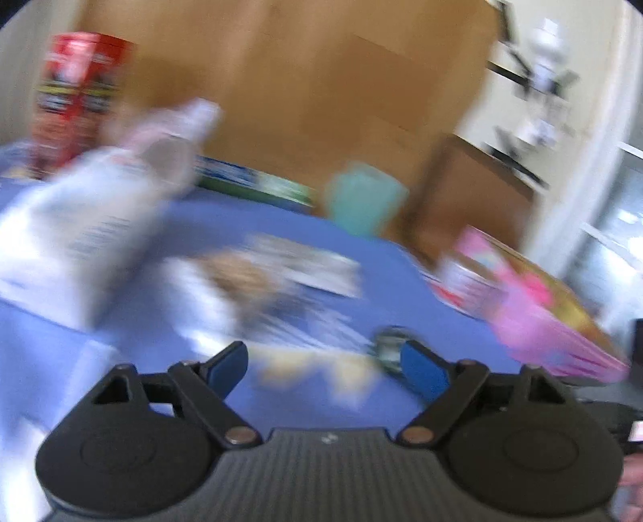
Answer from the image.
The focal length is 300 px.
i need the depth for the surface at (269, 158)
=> 46.8 cm
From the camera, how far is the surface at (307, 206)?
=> 44.4 cm
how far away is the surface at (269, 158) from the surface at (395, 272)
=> 28.3 cm
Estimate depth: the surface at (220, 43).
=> 34.3 cm
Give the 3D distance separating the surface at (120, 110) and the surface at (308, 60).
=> 33.4 cm
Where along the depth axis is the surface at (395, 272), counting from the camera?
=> 38.1 cm
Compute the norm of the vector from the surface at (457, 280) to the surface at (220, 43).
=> 50.1 cm
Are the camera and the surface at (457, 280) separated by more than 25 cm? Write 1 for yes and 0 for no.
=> 1
